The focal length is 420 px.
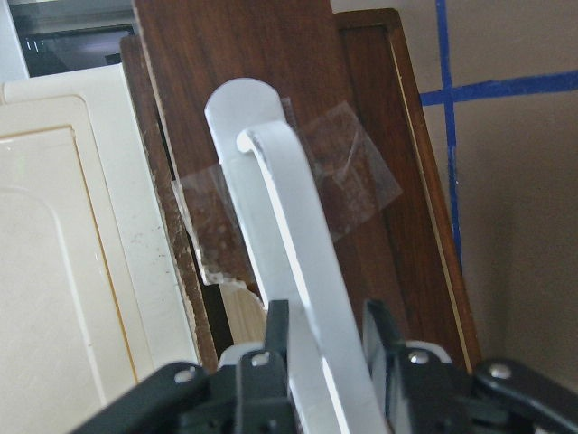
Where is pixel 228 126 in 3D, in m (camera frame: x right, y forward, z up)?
(-0.028, 0.173, 0.036)

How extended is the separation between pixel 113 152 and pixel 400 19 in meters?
0.231

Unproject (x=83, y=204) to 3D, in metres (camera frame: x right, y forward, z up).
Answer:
(-0.134, 0.265, 0.007)

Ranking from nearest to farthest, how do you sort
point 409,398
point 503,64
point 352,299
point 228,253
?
point 409,398
point 228,253
point 503,64
point 352,299

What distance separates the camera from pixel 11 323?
25.1 cm

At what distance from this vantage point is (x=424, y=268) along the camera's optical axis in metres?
0.317

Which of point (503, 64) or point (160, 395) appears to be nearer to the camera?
point (160, 395)

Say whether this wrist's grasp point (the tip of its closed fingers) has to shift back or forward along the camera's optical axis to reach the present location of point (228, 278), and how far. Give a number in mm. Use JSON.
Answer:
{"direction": "forward", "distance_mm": 32}

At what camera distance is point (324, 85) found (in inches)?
8.13

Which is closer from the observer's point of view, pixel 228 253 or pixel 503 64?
pixel 228 253

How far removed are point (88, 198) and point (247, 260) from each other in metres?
0.120

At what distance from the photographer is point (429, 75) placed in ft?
1.022

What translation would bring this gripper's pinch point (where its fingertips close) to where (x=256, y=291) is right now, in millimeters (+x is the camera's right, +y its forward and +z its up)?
(-29, 30, 5)

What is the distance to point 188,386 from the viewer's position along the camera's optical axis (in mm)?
99

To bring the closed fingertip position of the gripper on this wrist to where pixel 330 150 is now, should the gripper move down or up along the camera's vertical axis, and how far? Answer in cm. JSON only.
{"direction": "up", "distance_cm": 7.0}

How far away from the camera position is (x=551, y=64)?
219 mm

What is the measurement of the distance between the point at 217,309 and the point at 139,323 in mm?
49

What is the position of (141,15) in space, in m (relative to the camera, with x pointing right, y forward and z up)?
(-0.067, 0.184, 0.087)

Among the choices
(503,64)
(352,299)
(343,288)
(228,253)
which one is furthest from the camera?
(352,299)

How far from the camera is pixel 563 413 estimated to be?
8.8 centimetres

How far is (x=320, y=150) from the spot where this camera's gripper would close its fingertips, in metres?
0.084

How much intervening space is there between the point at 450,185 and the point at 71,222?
0.860 feet

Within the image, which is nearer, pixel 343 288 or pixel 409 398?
pixel 409 398

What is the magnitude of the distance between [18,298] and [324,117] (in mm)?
210

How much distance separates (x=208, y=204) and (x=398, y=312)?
0.595ft

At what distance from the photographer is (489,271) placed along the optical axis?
0.307 meters

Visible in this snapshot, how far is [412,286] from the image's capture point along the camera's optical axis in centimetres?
31.4
